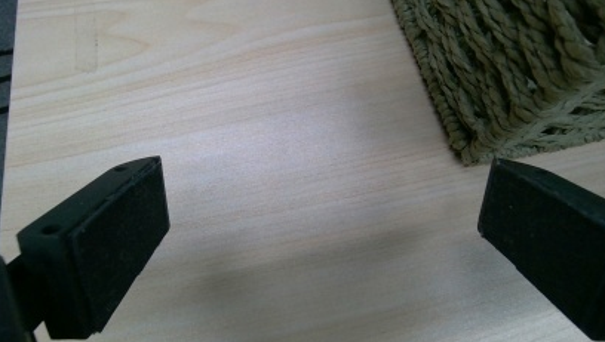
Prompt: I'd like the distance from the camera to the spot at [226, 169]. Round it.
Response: Looks like 5 inches.

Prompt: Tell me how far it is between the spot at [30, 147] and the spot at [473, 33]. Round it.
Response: 7 inches

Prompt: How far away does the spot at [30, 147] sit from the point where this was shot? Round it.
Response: The spot at [30, 147] sits about 5 inches away.

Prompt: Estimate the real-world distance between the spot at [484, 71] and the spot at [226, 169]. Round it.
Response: About 4 inches apart.

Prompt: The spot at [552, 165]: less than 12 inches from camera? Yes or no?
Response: Yes

